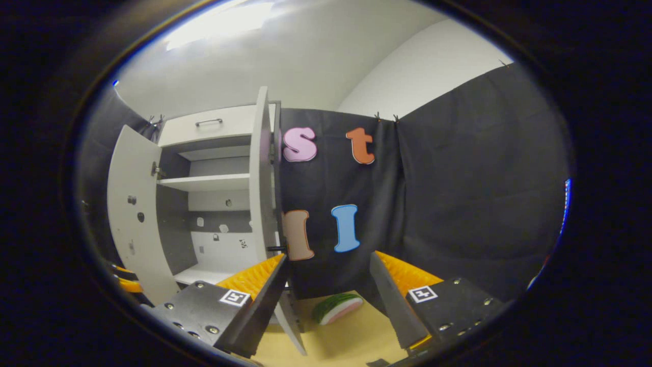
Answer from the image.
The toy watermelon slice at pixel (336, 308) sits 54 centimeters from the camera.
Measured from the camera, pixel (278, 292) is 10 centimeters away.
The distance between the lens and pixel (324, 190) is 91 centimeters.
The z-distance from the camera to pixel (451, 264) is 63 centimeters.
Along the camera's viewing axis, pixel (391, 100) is 125 centimeters out.
